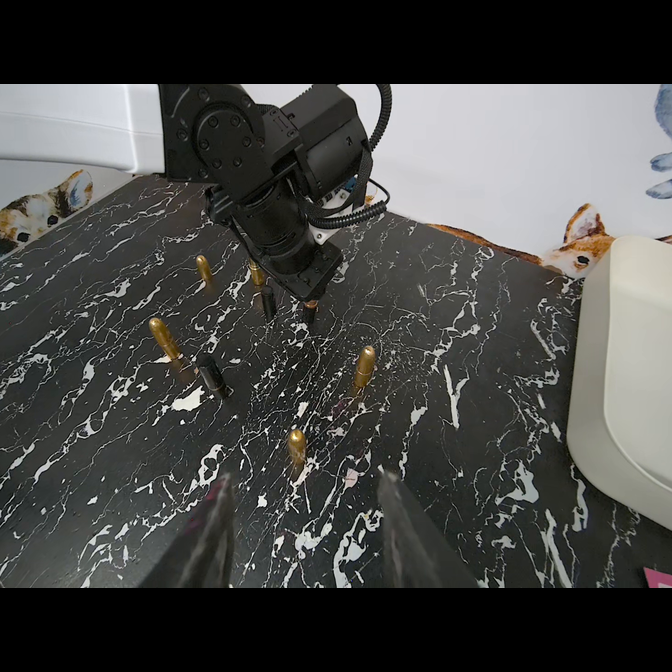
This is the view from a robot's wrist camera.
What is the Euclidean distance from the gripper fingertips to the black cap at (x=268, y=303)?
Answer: 374 mm
